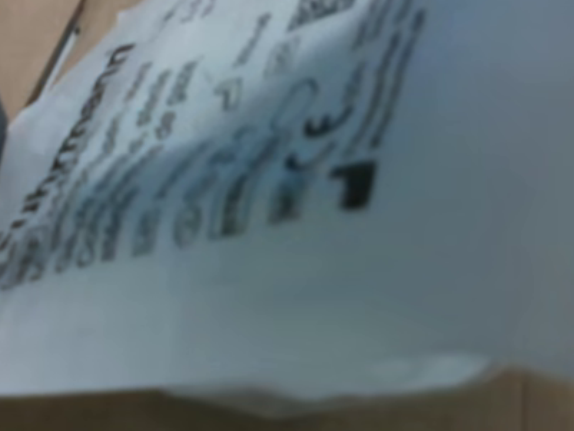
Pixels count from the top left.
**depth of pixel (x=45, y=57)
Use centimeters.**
About 14.2cm

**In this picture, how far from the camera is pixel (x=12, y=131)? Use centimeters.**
About 12.5cm

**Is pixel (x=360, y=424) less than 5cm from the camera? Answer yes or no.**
No

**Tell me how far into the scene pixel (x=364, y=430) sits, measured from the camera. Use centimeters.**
About 10.4cm

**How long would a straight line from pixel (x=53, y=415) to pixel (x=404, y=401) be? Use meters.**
About 0.042m

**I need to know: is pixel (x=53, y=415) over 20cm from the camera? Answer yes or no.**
No

